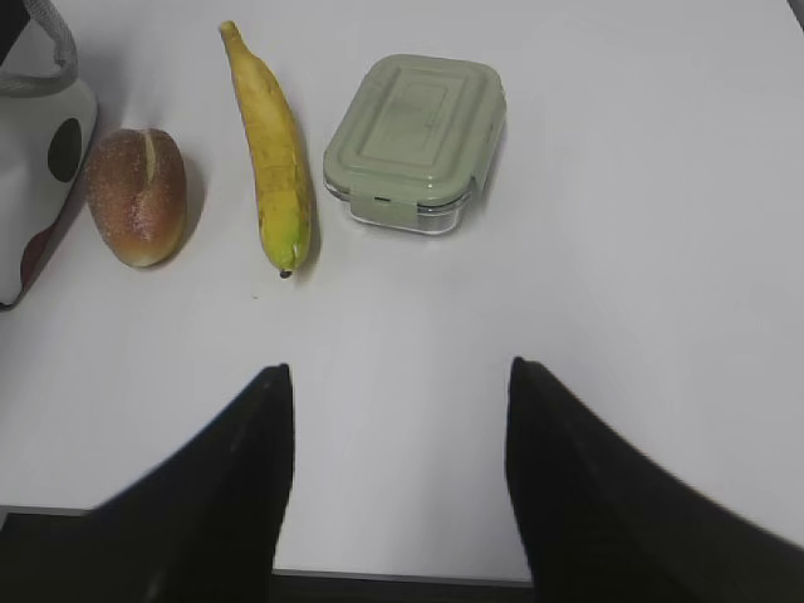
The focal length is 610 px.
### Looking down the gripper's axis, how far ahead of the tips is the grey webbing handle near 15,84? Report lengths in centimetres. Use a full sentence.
Along where the gripper points, the separation between its tips and the grey webbing handle near 15,84 is 30.7 cm.

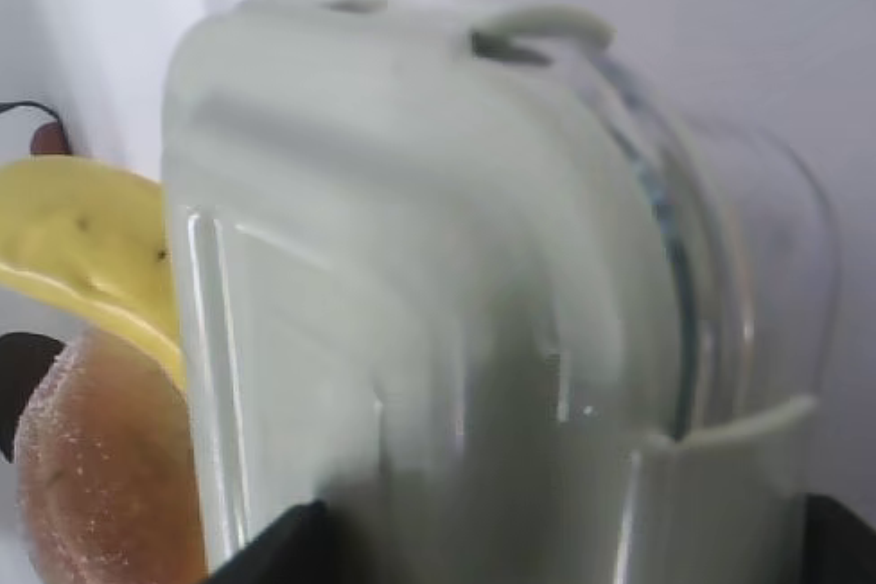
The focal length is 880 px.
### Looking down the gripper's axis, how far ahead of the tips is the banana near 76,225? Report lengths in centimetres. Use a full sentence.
Along where the gripper points, the separation between its tips and the banana near 76,225 is 10.5 cm.

